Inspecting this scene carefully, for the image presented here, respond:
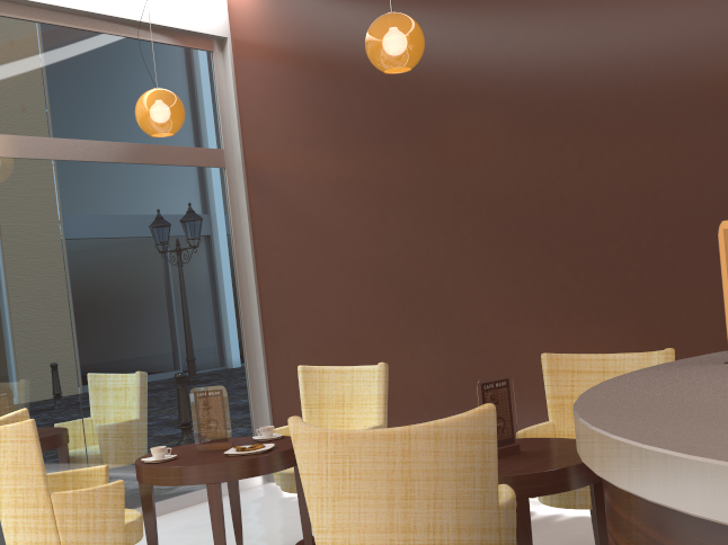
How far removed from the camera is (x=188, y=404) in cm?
732

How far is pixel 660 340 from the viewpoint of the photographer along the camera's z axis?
5609 millimetres

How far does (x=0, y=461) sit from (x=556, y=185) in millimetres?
3516

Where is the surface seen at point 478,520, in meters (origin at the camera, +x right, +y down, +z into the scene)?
(0.37, 0.80, 3.16)

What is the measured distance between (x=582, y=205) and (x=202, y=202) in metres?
3.02

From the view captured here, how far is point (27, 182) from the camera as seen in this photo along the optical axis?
6.48 m

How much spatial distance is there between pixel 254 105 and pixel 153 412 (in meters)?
2.48

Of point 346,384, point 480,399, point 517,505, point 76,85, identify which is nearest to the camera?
point 517,505

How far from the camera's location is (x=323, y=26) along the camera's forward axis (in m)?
7.31

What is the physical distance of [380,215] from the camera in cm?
707

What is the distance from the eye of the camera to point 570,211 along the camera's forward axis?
19.8 feet

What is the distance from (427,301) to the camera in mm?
6835

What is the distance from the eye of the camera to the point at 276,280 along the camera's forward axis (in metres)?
7.74

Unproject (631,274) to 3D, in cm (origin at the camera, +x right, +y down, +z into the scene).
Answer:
(154, 1, 573)

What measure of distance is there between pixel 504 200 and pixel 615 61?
1.12 m

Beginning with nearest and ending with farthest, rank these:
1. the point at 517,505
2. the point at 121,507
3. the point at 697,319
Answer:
the point at 517,505
the point at 121,507
the point at 697,319

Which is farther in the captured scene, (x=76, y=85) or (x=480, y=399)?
(x=76, y=85)

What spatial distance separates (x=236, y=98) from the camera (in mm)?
7894

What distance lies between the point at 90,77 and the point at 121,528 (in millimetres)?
3569

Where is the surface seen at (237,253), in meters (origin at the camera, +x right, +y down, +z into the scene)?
(-0.99, -0.14, 7.84)

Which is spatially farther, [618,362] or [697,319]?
[697,319]

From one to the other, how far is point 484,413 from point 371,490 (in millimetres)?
432
